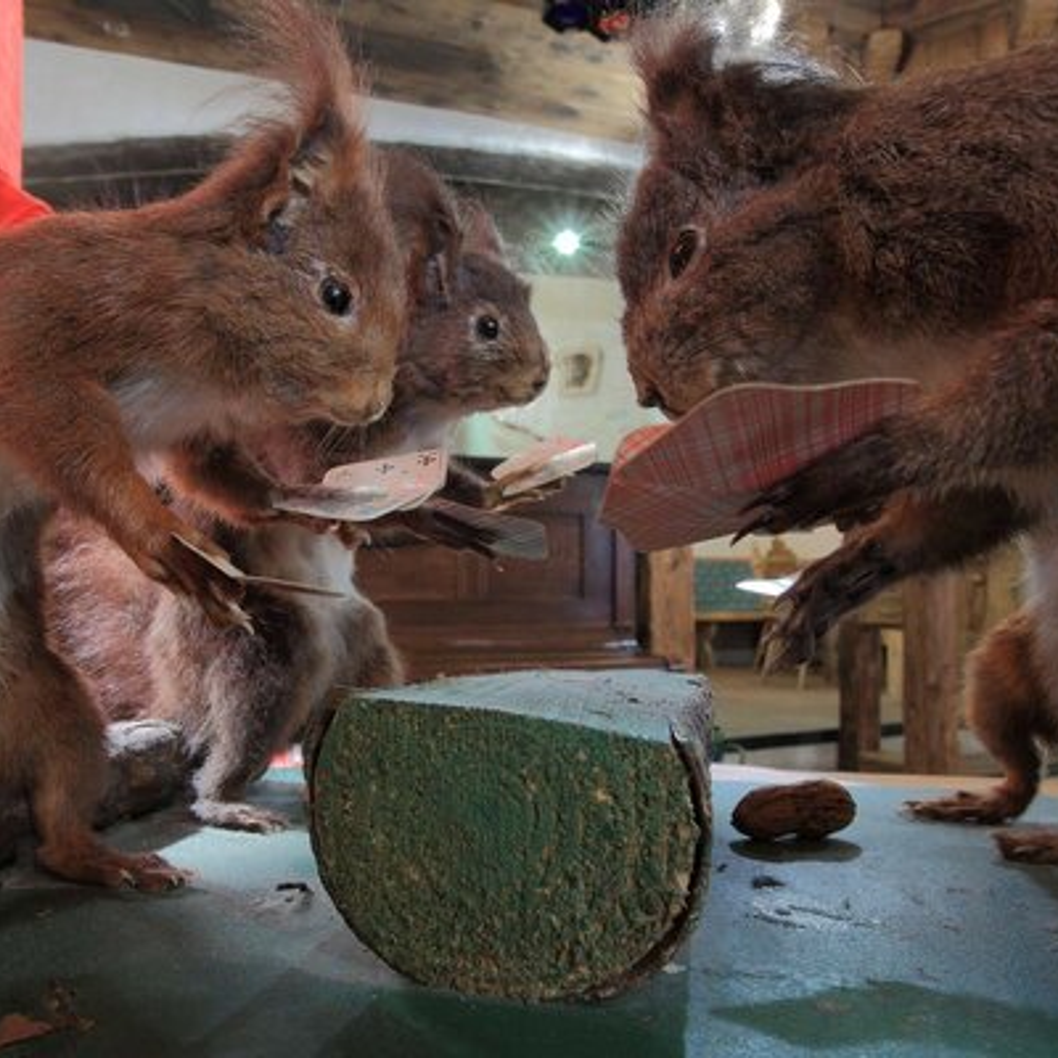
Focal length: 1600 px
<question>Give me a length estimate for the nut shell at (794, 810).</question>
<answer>1.1 inches</answer>
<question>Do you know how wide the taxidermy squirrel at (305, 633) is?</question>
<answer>4.0 inches</answer>
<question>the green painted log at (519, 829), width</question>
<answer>2.7 inches</answer>
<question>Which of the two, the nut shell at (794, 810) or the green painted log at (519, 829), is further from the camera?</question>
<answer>The nut shell</answer>
